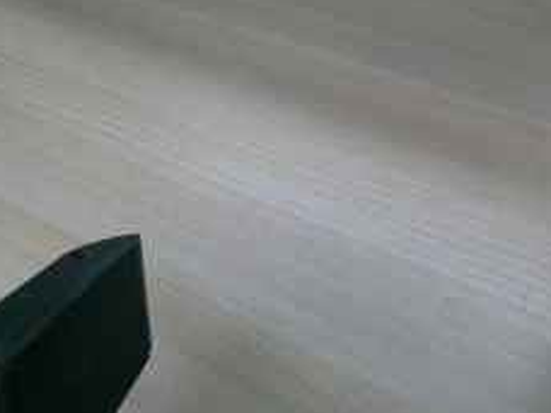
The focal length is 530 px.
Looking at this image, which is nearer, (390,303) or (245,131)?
(390,303)

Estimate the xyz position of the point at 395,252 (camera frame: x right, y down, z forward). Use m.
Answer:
(0.027, 0.011, 0.118)

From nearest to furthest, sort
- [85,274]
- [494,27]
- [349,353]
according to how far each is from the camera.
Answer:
[85,274]
[349,353]
[494,27]

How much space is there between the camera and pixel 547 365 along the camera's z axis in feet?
0.321

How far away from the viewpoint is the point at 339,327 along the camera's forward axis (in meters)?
0.109

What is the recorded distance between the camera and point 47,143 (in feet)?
0.501

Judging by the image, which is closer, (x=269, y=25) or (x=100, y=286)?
(x=100, y=286)

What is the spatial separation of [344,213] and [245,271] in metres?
0.027

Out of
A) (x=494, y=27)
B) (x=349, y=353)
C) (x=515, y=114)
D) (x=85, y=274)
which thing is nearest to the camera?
(x=85, y=274)

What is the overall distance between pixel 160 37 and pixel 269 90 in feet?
0.148

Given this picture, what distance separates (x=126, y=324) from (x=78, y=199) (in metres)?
0.069

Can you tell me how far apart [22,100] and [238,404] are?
114 mm

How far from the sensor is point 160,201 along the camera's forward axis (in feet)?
0.445

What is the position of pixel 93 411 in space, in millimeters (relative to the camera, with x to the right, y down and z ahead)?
(-24, 27, 72)

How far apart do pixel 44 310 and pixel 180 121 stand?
0.309 ft

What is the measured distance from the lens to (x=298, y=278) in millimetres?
117

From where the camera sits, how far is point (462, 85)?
5.71 inches

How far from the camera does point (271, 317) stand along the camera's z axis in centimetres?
11.3

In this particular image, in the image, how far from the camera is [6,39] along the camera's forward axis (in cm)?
18.3

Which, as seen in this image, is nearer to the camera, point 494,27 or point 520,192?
point 520,192

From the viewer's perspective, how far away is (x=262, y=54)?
0.536 feet

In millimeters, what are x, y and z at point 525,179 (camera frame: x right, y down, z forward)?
(62, -7, 124)

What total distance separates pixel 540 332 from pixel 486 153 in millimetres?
49
